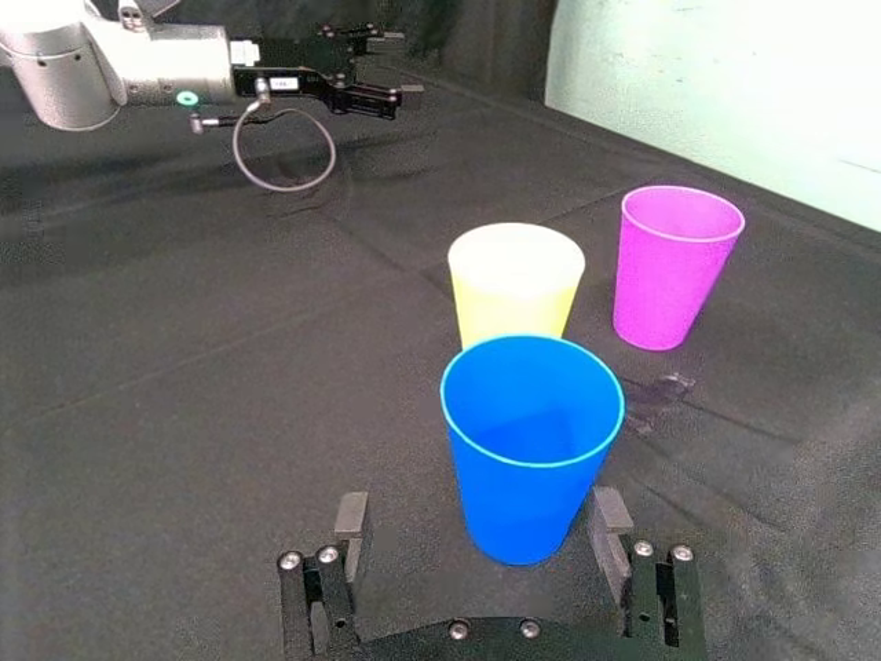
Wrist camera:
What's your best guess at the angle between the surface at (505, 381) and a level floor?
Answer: 81 degrees
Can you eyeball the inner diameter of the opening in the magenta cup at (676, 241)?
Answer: 60 mm
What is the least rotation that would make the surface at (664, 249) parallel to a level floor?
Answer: 85 degrees
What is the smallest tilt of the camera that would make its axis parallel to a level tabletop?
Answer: 39 degrees
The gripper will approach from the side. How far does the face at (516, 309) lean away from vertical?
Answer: 10 degrees
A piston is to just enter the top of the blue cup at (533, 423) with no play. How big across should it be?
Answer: 59 mm
